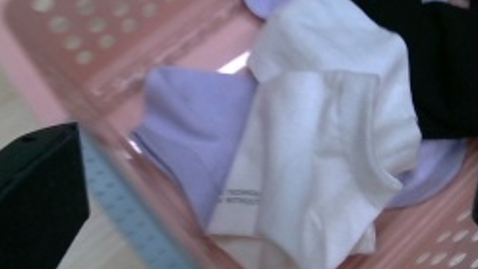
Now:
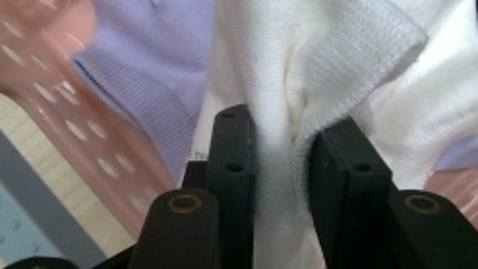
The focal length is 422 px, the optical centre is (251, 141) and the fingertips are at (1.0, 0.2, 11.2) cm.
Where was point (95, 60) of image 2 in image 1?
[146, 133]
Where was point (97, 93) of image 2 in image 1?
[147, 156]
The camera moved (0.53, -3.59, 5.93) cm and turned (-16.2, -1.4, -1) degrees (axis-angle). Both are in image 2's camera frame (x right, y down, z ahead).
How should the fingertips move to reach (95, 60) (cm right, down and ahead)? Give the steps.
Same point in image 1: (146, 133)
Lens distortion: small
Without the rotation = (146, 133) rotated by (16.2, 1.4, 1) degrees = (153, 8)
Shift in x = 153 − 95 = 58 px
Pixels from centre = 153 − 251 = -98 px
Depth = (focal length × move right − pixels from centre × move ahead) ÷ shift = (422 × 0.53 − (-98) × 5.93) ÷ 58 = (223.66 − (-581.14)) ÷ 58 = 804.8 ÷ 58 = 13.9 cm
Right of the camera = (x − centre x) × depth ÷ focal length = (95 − 251) × 13.9 ÷ 422 = -5.1 cm
Down from the camera = (y − centre y) × depth ÷ focal length = (60 − 141) × 13.9 ÷ 422 = -2.7 cm
Offset = (right, down, depth) − fingertips = (-5.1, -2.7, 13.9) − (1.0, 0.2, 11.2) = (-6.1, -2.9, 2.7) cm
Between the fingers? no
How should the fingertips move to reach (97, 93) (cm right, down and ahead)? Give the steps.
Same point in image 1: (147, 156)
Lens distortion: small
Without the rotation = (147, 156) rotated by (16.2, 1.4, 1) degrees = (156, 33)
Shift in y = 33 − 93 = -60 px
Pixels from centre = 33 − 141 = -108 px
Depth = (focal length × move down − pixels from centre × move ahead) ÷ shift = (422 × (-3.59) − (-108) × 5.93) ÷ (-60) = (-1514.98 − (-640.44)) ÷ (-60) = -874.54 ÷ (-60) = 14.6 cm
Right of the camera = (x − centre x) × depth ÷ focal length = (97 − 251) × 14.6 ÷ 422 = -5.3 cm
Down from the camera = (y − centre y) × depth ÷ focal length = (93 − 141) × 14.6 ÷ 422 = -1.7 cm
Offset = (right, down, depth) − fingertips = (-5.3, -1.7, 14.6) − (1.0, 0.2, 11.2) = (-6.3, -1.9, 3.4) cm
Between the fingers? no
